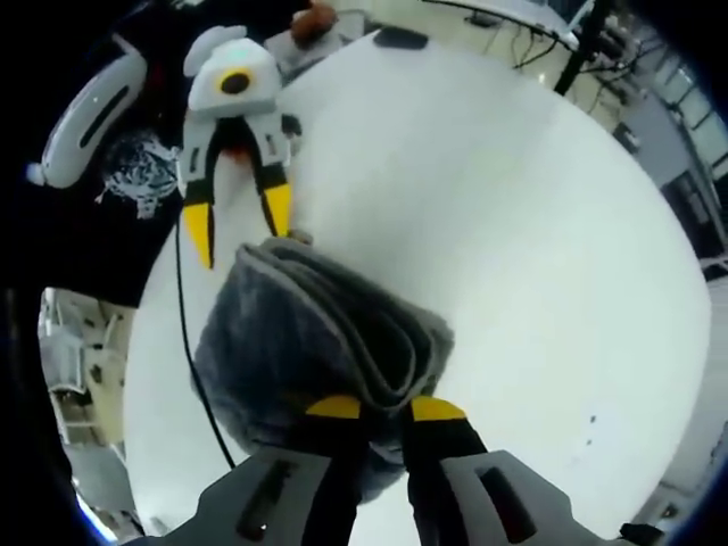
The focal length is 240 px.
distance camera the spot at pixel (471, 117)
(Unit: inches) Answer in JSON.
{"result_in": 9.0}
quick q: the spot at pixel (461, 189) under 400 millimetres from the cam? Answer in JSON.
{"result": true}
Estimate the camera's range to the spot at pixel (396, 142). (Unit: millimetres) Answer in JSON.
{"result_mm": 225}
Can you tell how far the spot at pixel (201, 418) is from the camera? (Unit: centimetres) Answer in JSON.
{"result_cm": 18.6}
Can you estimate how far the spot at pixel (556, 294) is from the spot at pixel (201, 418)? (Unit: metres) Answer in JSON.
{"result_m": 0.401}
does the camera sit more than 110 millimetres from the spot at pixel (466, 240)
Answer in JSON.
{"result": true}
